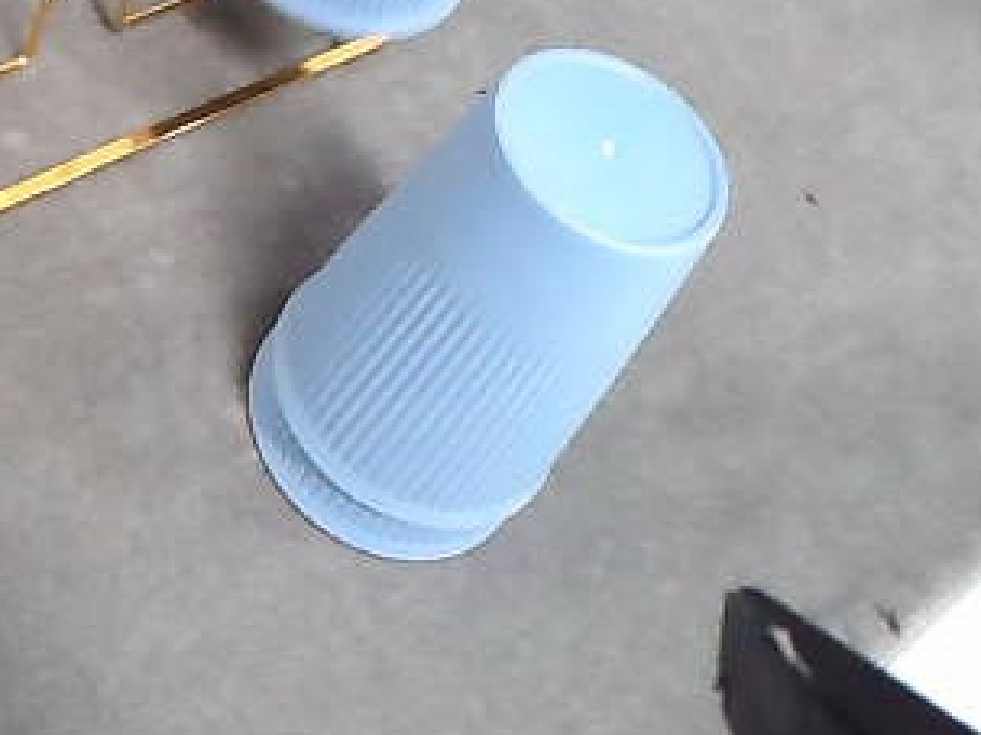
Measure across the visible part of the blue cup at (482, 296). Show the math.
True size ≈ 6.9 cm
Endpoints: (383, 201), (593, 402)
Size in pixels = √((593 − 383)² + (402 − 201)²) = 291 px
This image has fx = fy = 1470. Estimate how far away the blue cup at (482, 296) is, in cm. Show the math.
Depth = focal length × true size ÷ size in pixels = 1470 × 6.9 ÷ 291 = 34.9 cm
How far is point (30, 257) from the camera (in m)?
0.40
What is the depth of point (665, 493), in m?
0.43
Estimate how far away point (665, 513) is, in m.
0.43
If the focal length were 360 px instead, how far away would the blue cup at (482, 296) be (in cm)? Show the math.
Depth = focal length × true size ÷ size in pixels = 360 × 6.9 ÷ 291 = 8.5 cm
